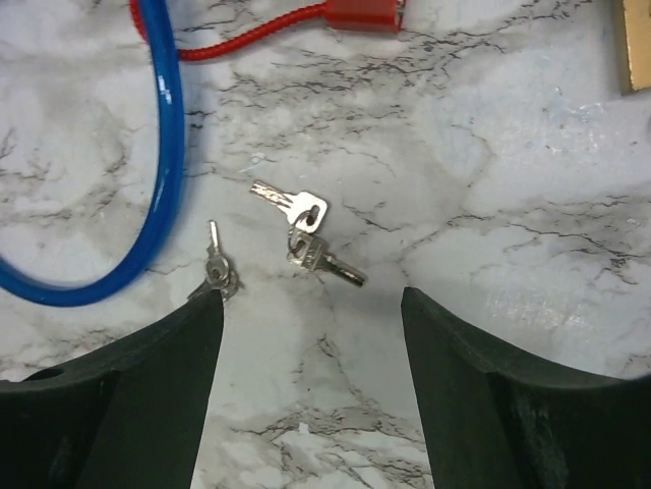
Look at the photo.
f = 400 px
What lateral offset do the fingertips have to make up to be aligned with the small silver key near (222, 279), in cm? 5.0 cm to the left
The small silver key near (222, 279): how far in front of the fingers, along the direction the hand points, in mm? 44 mm
